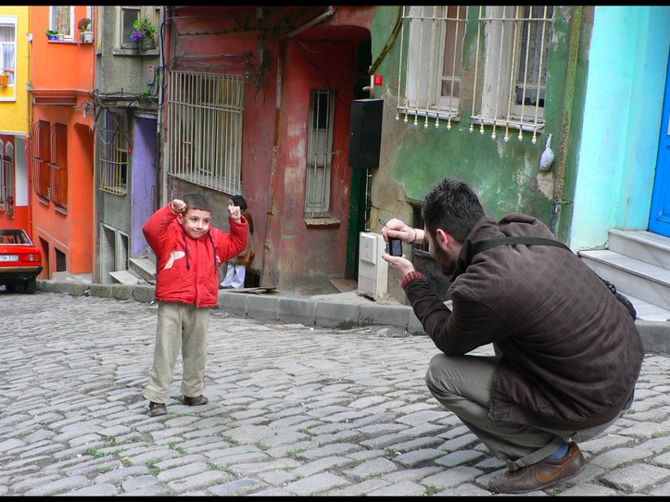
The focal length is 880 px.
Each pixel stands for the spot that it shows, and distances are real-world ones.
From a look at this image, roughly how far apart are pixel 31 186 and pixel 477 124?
68.5ft

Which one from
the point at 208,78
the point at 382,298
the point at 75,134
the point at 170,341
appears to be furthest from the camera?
the point at 75,134

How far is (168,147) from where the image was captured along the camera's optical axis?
18.3 metres

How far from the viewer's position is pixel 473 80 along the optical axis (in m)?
10.1

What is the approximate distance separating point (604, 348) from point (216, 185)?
12987 mm

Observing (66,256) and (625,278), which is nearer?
(625,278)

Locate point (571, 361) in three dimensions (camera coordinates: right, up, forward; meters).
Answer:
(1.04, -0.49, 3.87)

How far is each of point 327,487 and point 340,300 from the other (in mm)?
7072

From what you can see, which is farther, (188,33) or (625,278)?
(188,33)

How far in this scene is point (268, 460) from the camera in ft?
16.1

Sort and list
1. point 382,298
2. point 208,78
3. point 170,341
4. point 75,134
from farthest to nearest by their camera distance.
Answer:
point 75,134
point 208,78
point 382,298
point 170,341

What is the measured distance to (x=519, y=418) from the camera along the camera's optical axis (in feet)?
13.4

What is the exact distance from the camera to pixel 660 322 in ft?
23.8

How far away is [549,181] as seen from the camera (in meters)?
9.00

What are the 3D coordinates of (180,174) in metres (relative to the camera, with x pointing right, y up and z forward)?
(-3.13, 1.55, 17.83)

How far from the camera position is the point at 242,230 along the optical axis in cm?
628

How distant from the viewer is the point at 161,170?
18616 millimetres

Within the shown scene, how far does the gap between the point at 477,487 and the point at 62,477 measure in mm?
2280

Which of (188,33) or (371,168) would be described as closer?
(371,168)

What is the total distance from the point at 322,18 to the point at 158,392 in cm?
788

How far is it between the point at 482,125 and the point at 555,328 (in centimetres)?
632

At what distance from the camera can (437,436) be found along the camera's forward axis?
5.16 metres

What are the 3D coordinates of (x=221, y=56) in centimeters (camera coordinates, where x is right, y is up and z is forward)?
(-207, 353, 1601)
